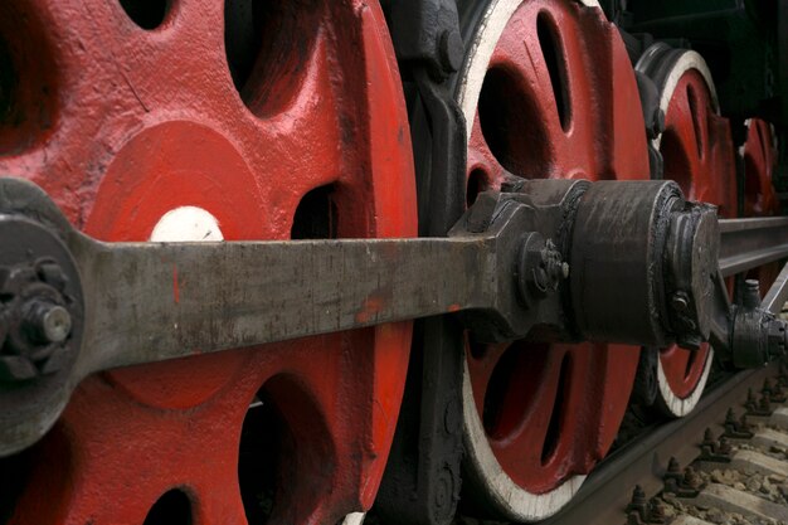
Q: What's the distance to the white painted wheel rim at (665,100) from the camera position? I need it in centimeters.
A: 481.6 centimeters
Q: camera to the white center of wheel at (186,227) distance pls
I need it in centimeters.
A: 239.6 centimeters
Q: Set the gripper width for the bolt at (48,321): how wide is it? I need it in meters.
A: 0.064 meters
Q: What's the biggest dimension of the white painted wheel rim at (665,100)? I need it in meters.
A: 1.418 meters
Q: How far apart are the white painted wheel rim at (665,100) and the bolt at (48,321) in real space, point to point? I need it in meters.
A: 3.286 meters
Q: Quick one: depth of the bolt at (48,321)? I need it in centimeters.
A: 203.1 centimeters
